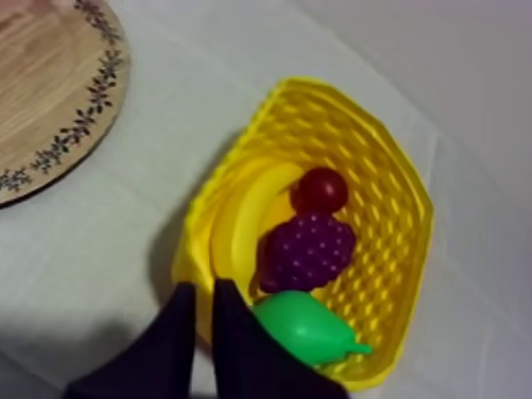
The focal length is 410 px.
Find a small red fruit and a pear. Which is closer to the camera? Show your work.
Small red fruit: pixel (322, 189), depth ~ 36.0 cm
Pear: pixel (309, 328), depth ~ 27.7 cm
Comparison: 27.7 < 36.0
Closer: pear
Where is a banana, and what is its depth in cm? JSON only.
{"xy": [251, 212], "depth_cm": 35.8}
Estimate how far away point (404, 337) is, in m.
0.26
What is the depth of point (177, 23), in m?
0.43
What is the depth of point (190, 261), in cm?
21.4
